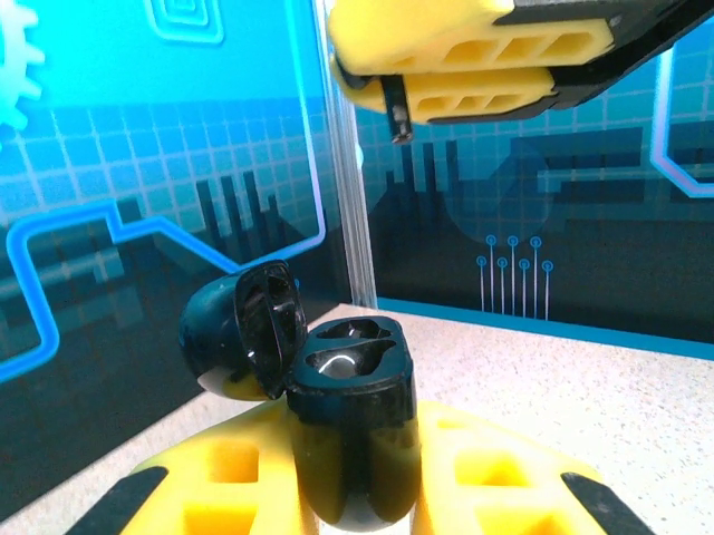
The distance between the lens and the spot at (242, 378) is 0.07 m.
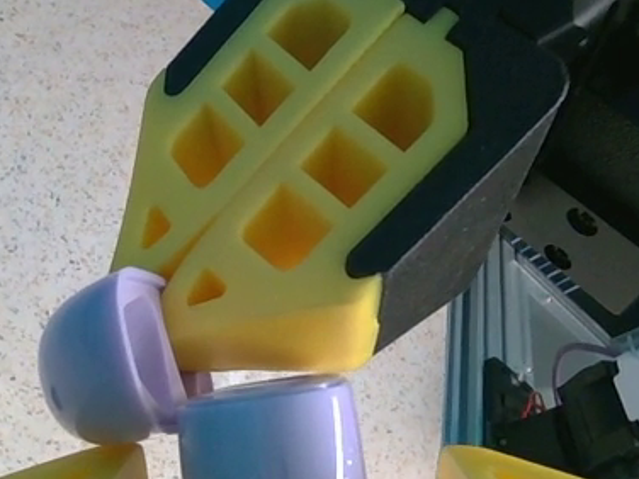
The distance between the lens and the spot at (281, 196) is 0.10 m.
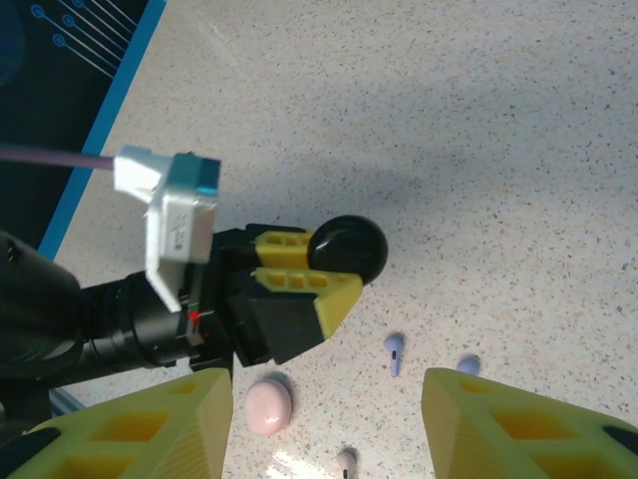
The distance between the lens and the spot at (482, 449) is 0.06 m.
